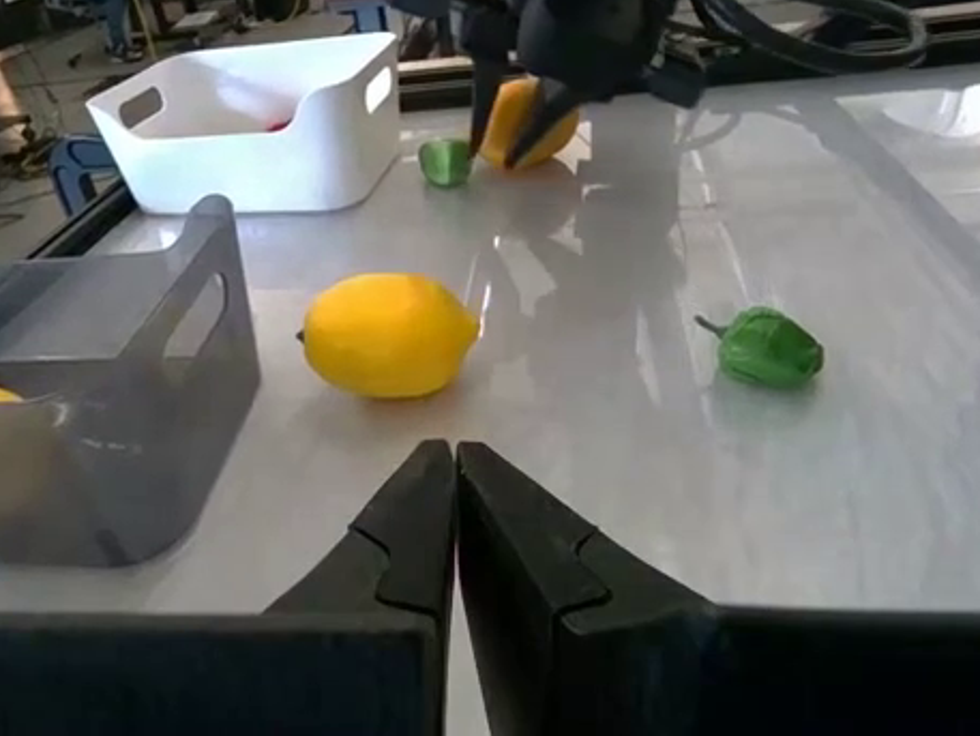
Wedging a spacer between the lemon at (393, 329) and the pepper at (768, 348), should it be placed just right or left of the pepper at (768, 348) in the image?

left

A bar sliding in from the left side of the image would reach which one last, the lemon or the pepper at (768, 348)?

the pepper

Which way should a virtual pan shift the view, left or right, so that the grey basket at (54, 479) drifts toward the edge?

right

